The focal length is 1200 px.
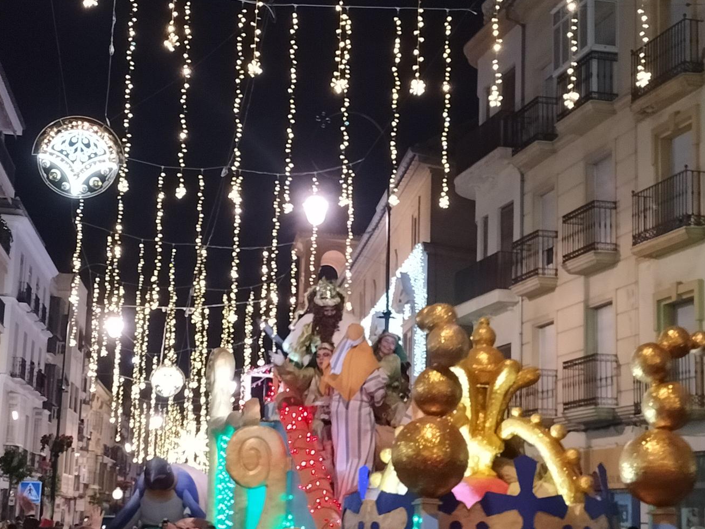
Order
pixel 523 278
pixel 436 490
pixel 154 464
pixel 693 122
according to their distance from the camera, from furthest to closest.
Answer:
1. pixel 523 278
2. pixel 693 122
3. pixel 154 464
4. pixel 436 490

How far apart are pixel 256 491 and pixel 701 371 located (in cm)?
996

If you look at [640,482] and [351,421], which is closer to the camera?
[640,482]

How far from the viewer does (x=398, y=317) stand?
34.1 m

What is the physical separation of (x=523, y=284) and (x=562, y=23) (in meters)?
5.18

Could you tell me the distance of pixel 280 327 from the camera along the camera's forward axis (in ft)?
184

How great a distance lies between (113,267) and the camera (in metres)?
37.5

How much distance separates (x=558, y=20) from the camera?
2359 centimetres

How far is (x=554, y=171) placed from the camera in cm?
2409

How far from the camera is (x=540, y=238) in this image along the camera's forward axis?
952 inches

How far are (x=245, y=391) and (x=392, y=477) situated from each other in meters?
13.4

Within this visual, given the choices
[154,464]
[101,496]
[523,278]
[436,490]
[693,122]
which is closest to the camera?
[436,490]

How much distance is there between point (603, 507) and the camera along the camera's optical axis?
19.1ft

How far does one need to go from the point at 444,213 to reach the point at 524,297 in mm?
8214

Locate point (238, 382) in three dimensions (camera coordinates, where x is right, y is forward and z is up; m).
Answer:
(-1.71, 18.07, -1.76)

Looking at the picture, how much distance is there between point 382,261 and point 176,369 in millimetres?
11556

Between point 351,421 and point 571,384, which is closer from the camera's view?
point 351,421

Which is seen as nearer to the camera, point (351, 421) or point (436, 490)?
point (436, 490)

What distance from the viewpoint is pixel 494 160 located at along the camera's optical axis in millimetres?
26005

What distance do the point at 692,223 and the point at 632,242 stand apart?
6.59ft

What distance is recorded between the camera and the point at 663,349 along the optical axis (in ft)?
16.3

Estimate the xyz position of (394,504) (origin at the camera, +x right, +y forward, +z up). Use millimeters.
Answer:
(206, 5916, -1176)

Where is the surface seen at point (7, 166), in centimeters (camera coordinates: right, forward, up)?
(-1232, 4336, 351)
